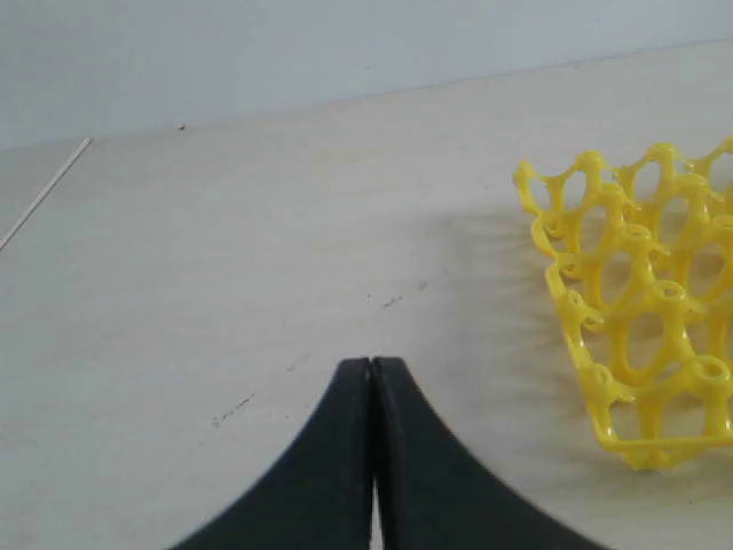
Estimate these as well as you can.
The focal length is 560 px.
Is the yellow tray at pixel (641, 332) to the gripper's left or to its right? Answer: Right
In gripper-forward terms, how far away is the yellow tray at pixel (641, 332) from the tips? Answer: Approximately 18.9 centimetres
